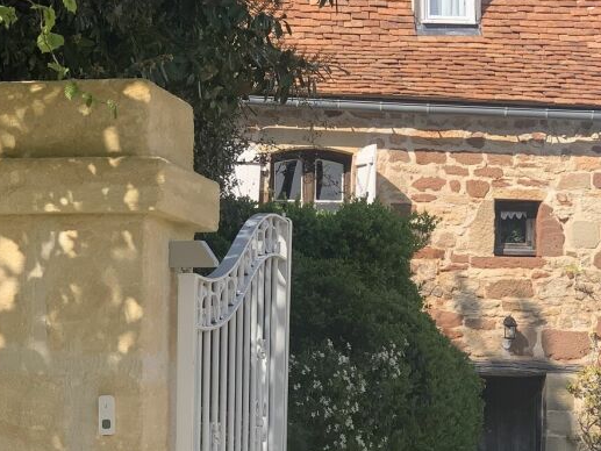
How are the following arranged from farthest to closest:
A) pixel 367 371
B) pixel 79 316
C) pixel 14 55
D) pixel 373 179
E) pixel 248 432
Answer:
pixel 373 179, pixel 367 371, pixel 14 55, pixel 248 432, pixel 79 316

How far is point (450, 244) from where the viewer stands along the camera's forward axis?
674 inches

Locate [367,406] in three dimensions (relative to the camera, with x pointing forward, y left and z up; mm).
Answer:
(10282, -474, -1272)

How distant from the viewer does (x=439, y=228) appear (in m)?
17.1

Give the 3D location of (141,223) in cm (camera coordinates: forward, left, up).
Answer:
(365, 39, 0)

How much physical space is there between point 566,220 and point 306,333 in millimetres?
7490

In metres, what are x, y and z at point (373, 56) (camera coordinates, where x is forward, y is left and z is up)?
(17.57, -0.87, 2.00)

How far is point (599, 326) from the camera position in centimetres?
1699

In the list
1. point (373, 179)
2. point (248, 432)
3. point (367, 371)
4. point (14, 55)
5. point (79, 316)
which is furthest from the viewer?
point (373, 179)

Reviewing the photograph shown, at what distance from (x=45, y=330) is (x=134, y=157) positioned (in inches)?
19.1

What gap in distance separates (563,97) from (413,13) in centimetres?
222

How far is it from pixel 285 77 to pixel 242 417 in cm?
295

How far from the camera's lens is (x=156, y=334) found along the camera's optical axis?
12.1 ft

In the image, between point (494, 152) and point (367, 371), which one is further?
point (494, 152)

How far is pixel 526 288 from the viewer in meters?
17.1

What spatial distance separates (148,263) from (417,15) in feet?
48.6

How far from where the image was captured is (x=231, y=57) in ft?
20.9

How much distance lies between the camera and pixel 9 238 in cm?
373

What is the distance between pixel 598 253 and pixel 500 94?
7.17ft

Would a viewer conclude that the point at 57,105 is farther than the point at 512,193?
No

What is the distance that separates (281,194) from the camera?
17.0 meters

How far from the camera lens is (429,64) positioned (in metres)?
17.6
